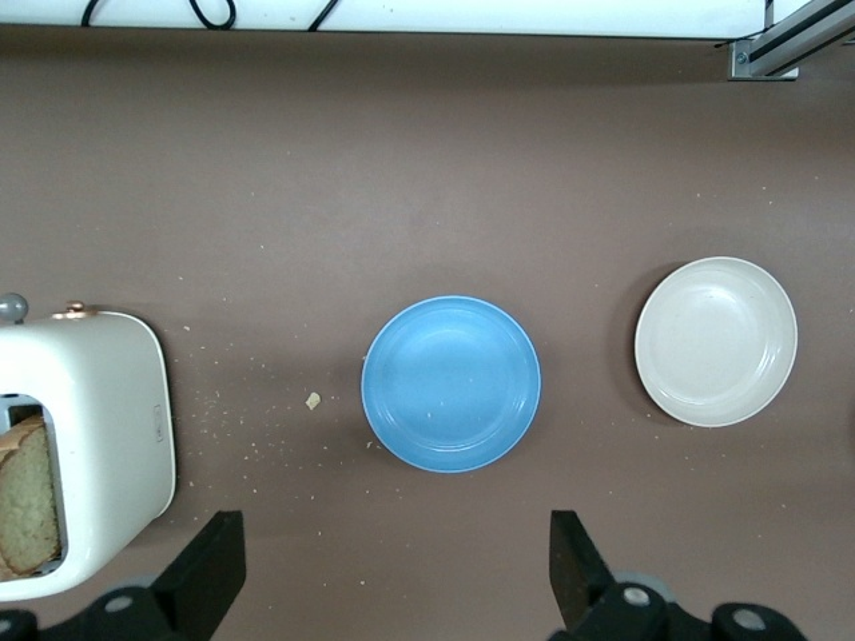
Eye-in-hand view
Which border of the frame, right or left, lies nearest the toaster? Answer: left
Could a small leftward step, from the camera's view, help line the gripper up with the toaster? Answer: yes
